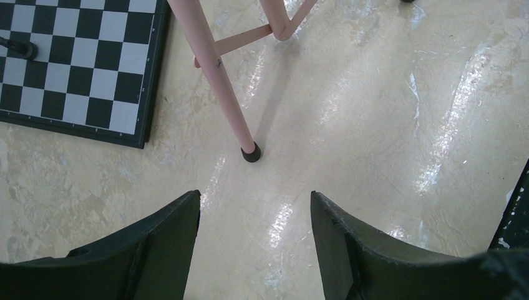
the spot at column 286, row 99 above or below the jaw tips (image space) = above
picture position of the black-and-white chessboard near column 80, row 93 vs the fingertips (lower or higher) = higher
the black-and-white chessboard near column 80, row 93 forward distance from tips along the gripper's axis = 19cm
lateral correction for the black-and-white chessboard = left
